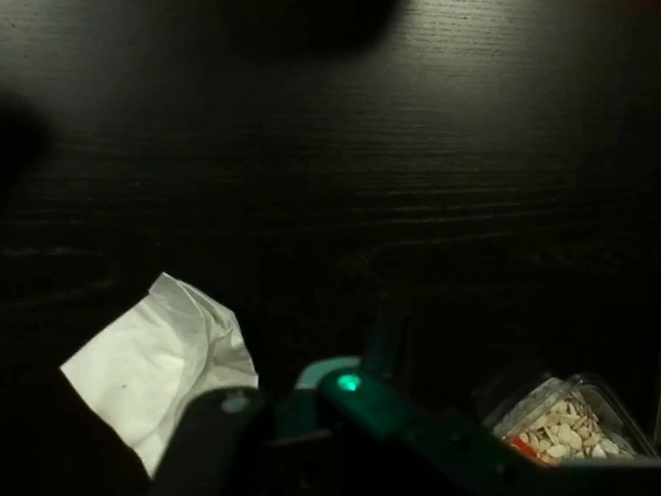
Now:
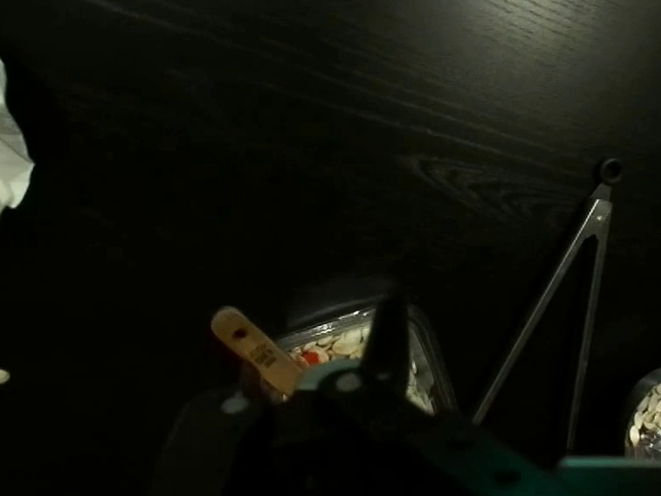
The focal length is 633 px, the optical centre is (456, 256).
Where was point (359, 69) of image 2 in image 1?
[471, 202]
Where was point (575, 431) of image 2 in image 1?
out of view
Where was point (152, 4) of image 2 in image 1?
[304, 217]
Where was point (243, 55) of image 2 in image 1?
[383, 227]
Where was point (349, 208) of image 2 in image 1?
[499, 311]
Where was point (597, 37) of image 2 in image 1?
[640, 104]
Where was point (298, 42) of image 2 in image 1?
[419, 201]
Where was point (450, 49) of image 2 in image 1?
[534, 159]
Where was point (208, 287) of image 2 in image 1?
hidden
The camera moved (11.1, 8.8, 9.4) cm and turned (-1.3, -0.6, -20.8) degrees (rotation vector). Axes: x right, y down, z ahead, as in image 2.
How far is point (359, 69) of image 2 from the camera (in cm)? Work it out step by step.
Same point in image 1: (471, 202)
Lens distortion: small
Without the rotation = (471, 202) rotated by (1.3, 0.6, 20.8) degrees = (498, 198)
Parallax in x = 498 − 359 = 139 px
Pixels from centre = 498 − 456 = 42 px
Depth = (focal length × move right − pixels from centre × move ahead) ÷ parallax = (633 × 11.1 − 42 × 9.4) ÷ 139 = (7026.3 − 394.8) ÷ 139 = 6631.5 ÷ 139 = 47.7 cm
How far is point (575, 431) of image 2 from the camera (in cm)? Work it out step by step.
Same point in image 1: out of view, so can't triangulate
Estimated depth ≈ 54.7 cm
